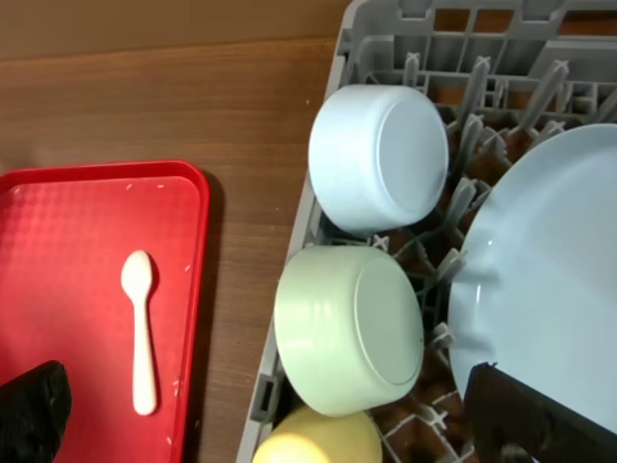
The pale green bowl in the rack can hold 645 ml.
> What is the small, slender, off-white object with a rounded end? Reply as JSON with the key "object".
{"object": "spoon"}
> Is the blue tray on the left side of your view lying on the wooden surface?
Yes, but the tray is red.
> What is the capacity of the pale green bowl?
645 ml
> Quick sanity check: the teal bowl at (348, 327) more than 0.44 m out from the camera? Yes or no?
no
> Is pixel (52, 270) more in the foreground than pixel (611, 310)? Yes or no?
no
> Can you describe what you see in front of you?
A grey dish rack holding a large plate and small pale and yellow bowls stands on a wooden surface, next to a red tray with a spoon on it.
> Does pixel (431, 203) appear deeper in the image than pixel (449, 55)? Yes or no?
no
